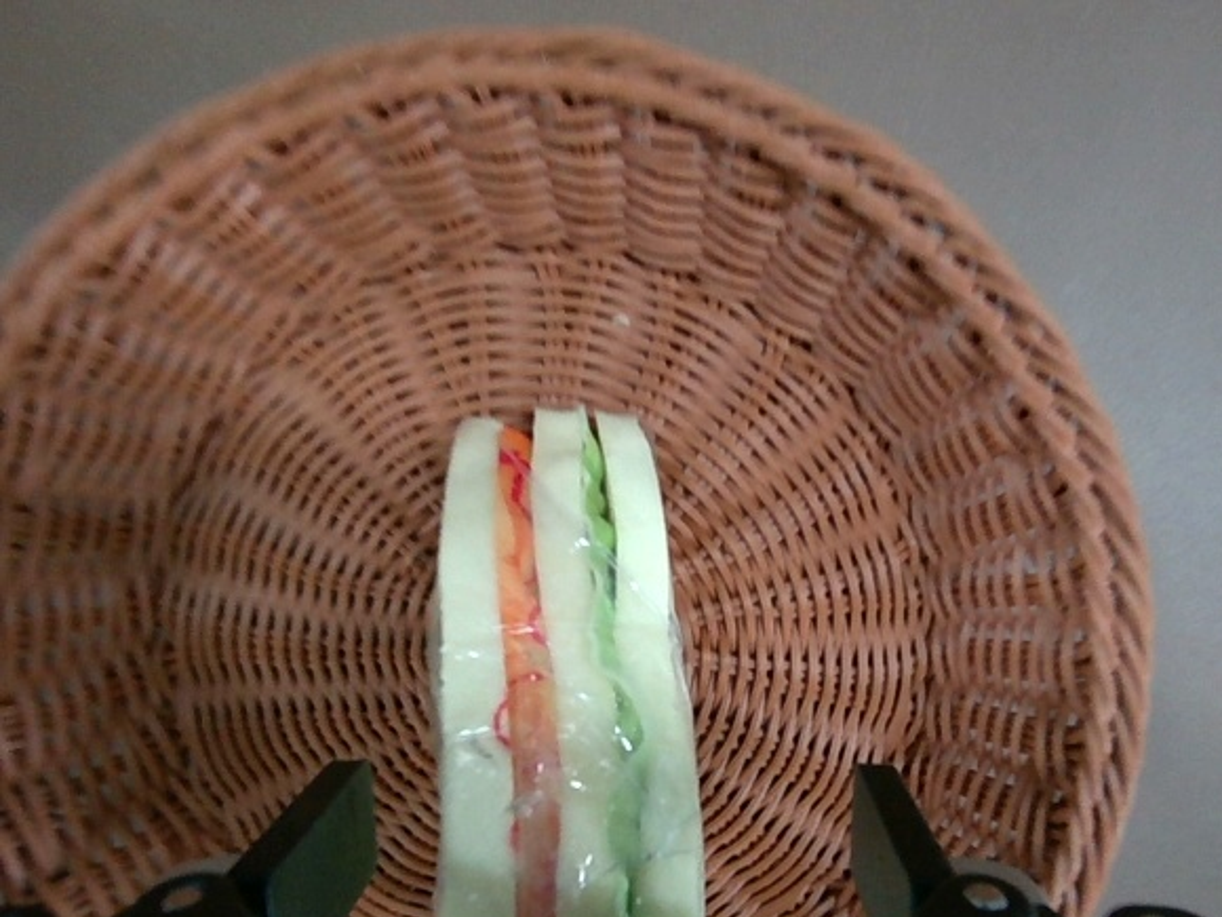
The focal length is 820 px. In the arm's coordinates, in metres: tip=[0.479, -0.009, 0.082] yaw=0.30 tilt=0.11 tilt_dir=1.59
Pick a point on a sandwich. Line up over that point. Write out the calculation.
Sandwich: pixel (559, 728)
Spot straight below the gripper: (619, 778)
Error right in the picture ≈ -0.011 m
Error up in the picture ≈ 0.013 m
Picture right, in the arm's axes = (cos(yaw), sin(yaw)) = (cos(0.30), sin(0.30)) = (0.955, 0.296)
Picture up, in the arm's axes = (-sin(yaw), cos(yaw)) = (-0.296, 0.955)
Move = error right * picture right + error up * picture up = -0.011 * (0.955, 0.296) + 0.013 * (-0.296, 0.955) = (-0.014, 0.009) m
Goal = tip + move = (0.479, -0.009) + (-0.014, 0.009) = (0.465, 0.000) m
Distance to move = sqrt((-0.014)^2 + 0.009^2) = 0.017 m
Lined up before the move (within 0.02 m)? 0.017 < 0.02, so yes
